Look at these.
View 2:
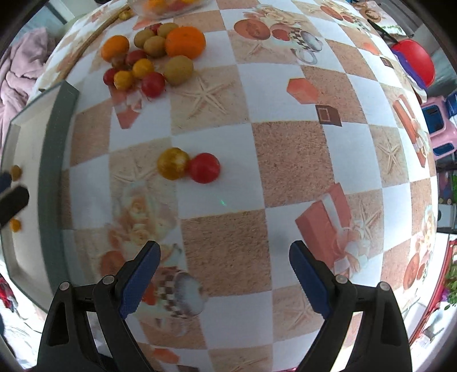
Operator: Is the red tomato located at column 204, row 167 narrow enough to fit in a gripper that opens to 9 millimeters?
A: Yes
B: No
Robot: B: No
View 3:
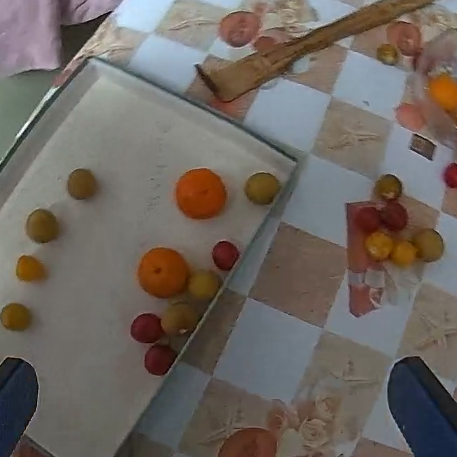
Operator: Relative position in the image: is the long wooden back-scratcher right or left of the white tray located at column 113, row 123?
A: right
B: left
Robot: A: right
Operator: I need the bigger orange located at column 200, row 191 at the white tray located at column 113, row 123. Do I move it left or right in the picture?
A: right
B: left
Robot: B: left
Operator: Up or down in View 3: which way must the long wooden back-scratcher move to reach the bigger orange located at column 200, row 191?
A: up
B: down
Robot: B: down
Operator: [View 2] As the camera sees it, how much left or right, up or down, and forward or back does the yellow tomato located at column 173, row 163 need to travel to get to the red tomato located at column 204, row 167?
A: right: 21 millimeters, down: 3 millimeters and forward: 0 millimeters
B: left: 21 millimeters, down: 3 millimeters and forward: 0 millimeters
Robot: A: right: 21 millimeters, down: 3 millimeters and forward: 0 millimeters
